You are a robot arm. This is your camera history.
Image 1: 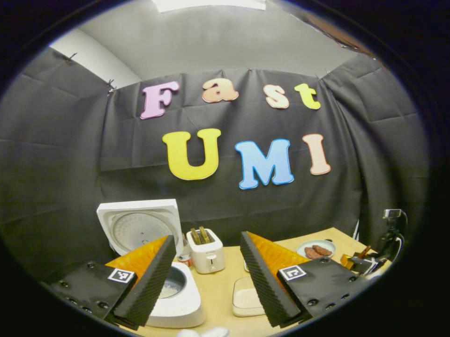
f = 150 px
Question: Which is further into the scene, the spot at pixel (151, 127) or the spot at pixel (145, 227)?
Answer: The spot at pixel (151, 127)

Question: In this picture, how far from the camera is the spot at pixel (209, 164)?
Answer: 89.3 centimetres

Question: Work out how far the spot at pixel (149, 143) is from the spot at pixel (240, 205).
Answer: 74.8 centimetres

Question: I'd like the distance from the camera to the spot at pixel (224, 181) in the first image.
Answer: 89.7 centimetres

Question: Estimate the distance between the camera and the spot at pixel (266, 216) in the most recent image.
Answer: 90.1 centimetres

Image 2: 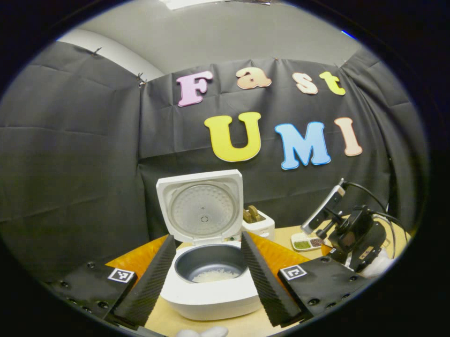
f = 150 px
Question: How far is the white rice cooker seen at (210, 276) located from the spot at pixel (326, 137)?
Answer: 110.8 centimetres

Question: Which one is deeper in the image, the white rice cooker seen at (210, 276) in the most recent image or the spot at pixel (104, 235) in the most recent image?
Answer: The spot at pixel (104, 235) in the most recent image

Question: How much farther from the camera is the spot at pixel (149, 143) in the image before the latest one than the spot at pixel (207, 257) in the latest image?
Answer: 44.0 centimetres

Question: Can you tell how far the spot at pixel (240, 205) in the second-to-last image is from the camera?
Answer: 89.5 centimetres

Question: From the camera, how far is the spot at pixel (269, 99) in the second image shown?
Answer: 90.6 centimetres

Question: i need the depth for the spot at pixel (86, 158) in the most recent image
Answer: 54.9 centimetres

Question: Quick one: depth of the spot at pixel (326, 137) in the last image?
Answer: 85.3 centimetres

